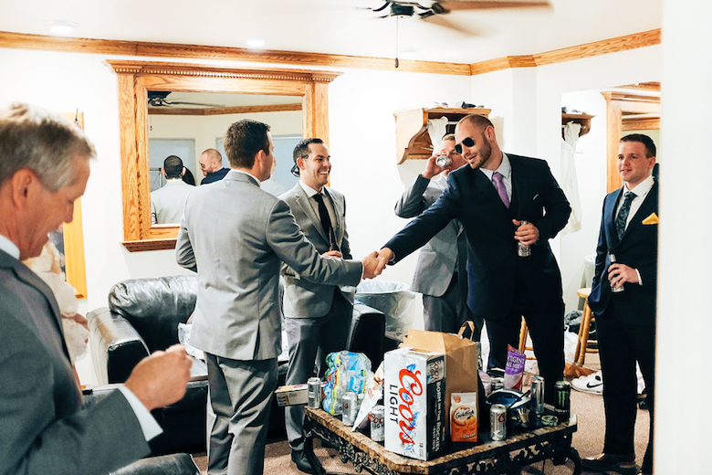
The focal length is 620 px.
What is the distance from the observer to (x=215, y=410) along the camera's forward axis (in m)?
2.38

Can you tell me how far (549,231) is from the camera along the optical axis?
266cm

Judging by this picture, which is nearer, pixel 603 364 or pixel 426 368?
pixel 426 368

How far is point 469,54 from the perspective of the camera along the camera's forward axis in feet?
15.8

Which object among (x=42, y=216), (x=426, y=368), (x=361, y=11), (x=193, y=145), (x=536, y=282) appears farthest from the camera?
(x=193, y=145)

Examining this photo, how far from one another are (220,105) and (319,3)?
1359mm

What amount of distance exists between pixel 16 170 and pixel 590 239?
15.0 ft

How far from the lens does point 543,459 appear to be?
7.19ft

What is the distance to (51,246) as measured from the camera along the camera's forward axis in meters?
1.21

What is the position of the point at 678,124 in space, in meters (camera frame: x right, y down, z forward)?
(0.30, -0.11, 0.58)

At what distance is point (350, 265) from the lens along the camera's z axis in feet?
8.39

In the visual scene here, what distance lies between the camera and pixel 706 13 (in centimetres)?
56

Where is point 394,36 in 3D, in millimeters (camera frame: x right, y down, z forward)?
(261, -1349, 4160)

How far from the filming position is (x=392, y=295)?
4.30 metres

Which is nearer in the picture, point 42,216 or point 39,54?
point 42,216

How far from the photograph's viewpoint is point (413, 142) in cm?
495

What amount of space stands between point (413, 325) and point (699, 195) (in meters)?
4.64

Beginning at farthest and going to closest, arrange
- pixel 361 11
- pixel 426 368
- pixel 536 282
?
pixel 361 11
pixel 536 282
pixel 426 368

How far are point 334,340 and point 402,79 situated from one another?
271 cm

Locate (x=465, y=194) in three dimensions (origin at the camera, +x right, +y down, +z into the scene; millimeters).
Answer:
(488, -192, 2740)

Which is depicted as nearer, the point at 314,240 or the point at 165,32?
the point at 314,240

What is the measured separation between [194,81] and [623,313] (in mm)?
3162

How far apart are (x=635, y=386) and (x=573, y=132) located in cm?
253
